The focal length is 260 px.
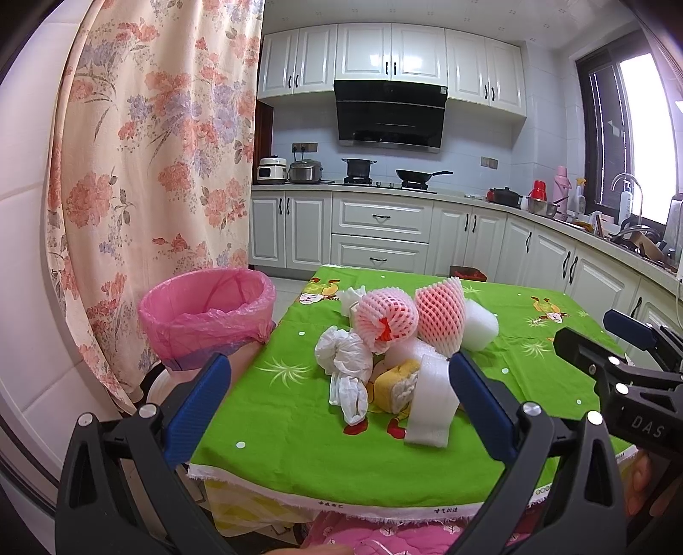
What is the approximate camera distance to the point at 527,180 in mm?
1624

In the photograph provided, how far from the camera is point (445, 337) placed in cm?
35.6

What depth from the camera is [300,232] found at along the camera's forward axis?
203.2cm

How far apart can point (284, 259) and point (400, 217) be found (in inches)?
39.28

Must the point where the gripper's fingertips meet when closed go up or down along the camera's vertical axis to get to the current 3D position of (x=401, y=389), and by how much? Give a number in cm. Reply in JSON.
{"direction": "down", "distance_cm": 8.8}

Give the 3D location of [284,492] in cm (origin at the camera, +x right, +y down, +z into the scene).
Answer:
(-5.6, 21.2, 19.7)

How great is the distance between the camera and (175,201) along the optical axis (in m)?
0.489

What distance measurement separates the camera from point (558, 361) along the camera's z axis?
1.138 feet

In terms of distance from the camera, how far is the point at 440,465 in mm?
217

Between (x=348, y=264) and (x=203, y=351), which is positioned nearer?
(x=203, y=351)

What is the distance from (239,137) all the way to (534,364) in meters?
0.953

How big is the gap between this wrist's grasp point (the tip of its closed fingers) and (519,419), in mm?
91

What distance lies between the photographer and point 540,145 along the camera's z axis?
1.401 metres

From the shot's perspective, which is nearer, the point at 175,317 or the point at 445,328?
the point at 445,328

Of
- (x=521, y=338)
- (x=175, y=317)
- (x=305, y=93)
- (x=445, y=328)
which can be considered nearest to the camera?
(x=445, y=328)

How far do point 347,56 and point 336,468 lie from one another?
246.8 centimetres

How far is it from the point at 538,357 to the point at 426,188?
1.817 m

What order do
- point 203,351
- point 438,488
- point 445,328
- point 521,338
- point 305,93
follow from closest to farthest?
1. point 438,488
2. point 203,351
3. point 445,328
4. point 521,338
5. point 305,93

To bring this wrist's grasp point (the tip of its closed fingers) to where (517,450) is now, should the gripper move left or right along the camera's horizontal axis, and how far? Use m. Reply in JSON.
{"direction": "right", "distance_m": 0.052}

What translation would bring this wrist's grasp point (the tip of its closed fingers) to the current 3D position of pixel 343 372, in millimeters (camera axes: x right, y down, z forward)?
(4, 80, 188)

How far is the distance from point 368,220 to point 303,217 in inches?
19.60

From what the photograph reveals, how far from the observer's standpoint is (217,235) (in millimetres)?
694

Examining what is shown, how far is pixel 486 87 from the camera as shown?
4.745 ft

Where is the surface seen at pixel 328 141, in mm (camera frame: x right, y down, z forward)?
(-106, -1312, 2223)

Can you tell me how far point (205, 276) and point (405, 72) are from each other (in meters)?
2.120

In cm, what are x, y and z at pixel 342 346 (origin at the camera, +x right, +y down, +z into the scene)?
(0.2, 8.4, 33.7)

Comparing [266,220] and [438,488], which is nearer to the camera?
[438,488]
